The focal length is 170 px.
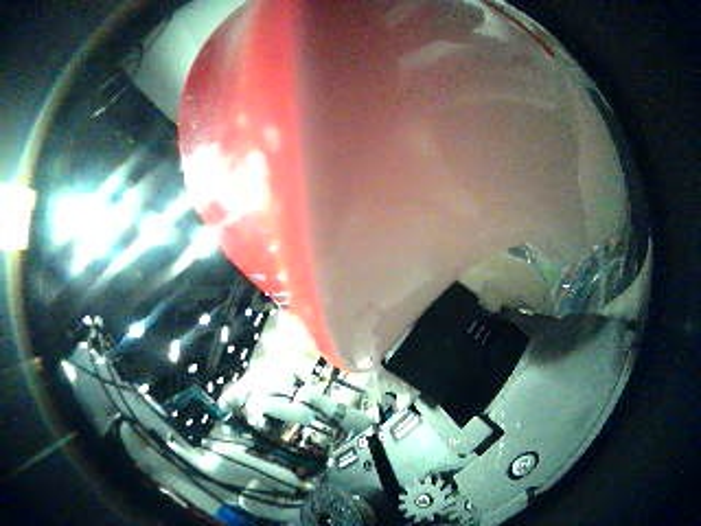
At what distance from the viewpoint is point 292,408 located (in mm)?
417
